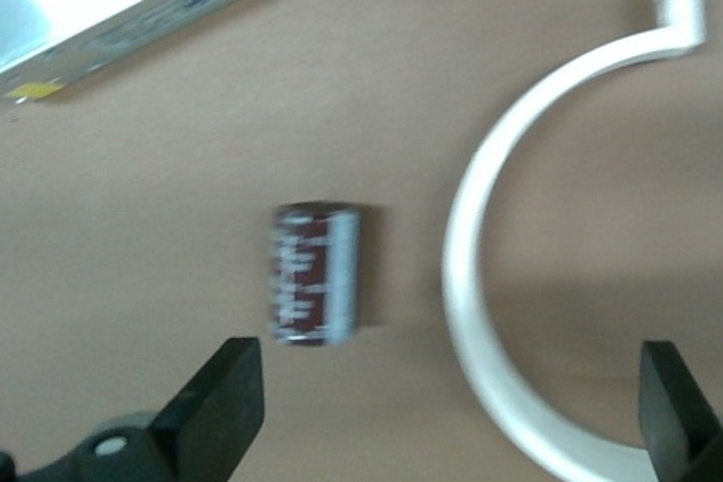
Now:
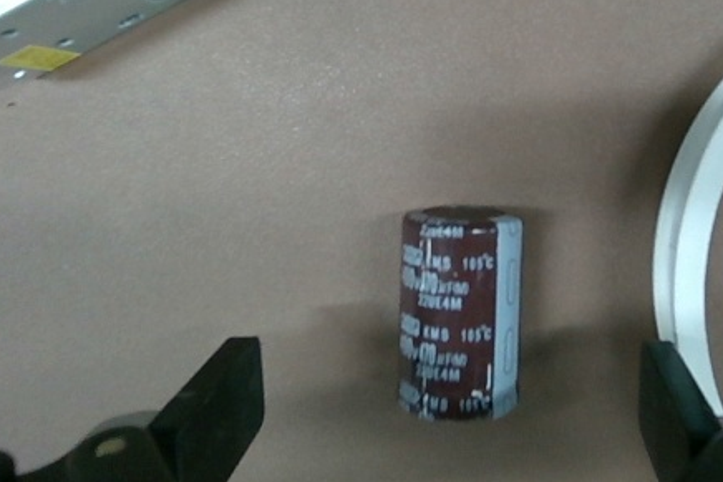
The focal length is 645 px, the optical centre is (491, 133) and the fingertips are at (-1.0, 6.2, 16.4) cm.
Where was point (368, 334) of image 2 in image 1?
[259, 289]
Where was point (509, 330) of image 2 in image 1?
[345, 286]
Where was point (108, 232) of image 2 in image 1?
[82, 212]
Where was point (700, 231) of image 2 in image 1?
[461, 226]
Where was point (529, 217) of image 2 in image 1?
[372, 211]
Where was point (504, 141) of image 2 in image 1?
[356, 157]
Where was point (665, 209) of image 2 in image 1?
[456, 210]
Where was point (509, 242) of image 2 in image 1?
[346, 228]
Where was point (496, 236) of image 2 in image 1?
[333, 223]
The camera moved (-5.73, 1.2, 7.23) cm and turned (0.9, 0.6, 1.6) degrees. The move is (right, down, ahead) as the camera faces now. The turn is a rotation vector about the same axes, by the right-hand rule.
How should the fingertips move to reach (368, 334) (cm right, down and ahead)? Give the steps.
Match in image 1: (259, 289)
Lens distortion: small
With the camera's turn undone = (259, 289) rotated by (-0.9, -0.6, -1.6) degrees = (255, 307)
Parallax in x = 255 - 368 = -113 px
Pixels from centre = 255 - 491 = -236 px
Depth = (focal length · move right - pixels from centre · move ahead) / parallax = (645 · (-5.73) - (-236) · 7.23) / (-113) = (-3695.85 - (-1706.28)) / (-113) = -1989.57 / (-113) = 17.6 cm
Right of the camera = (x - centre x) · depth / focal length = (368 - 491) · 17.6 / 645 = -3.4 cm
Down from the camera = (y - centre y) · depth / focal length = (334 - 133) · 17.6 / 645 = 5.5 cm
Offset = (right, down, depth) - fingertips = (-3.4, 5.5, 17.6) - (-1.0, 6.2, 16.4) = (-2.4, -0.7, 1.2) cm
Would the fingertips close on that exact spot? maybe
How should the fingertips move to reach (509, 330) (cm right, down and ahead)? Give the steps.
Match in image 1: (345, 286)
Lens distortion: small
With the camera's turn undone = (345, 286) rotated by (-0.9, -0.6, -1.6) degrees = (342, 301)
Parallax in x = 342 - 509 = -167 px
Pixels from centre = 342 - 491 = -149 px
Depth = (focal length · move right - pixels from centre · move ahead) / parallax = (645 · (-5.73) - (-149) · 7.23) / (-167) = (-3695.85 - (-1077.27)) / (-167) = -2618.58 / (-167) = 15.7 cm
Right of the camera = (x - centre x) · depth / focal length = (509 - 491) · 15.7 / 645 = 0.4 cm
Down from the camera = (y - centre y) · depth / focal length = (330 - 133) · 15.7 / 645 = 4.8 cm
Offset = (right, down, depth) - fingertips = (0.4, 4.8, 15.7) - (-1.0, 6.2, 16.4) = (1.4, -1.4, -0.7) cm
Would the fingertips close on that exact spot? maybe
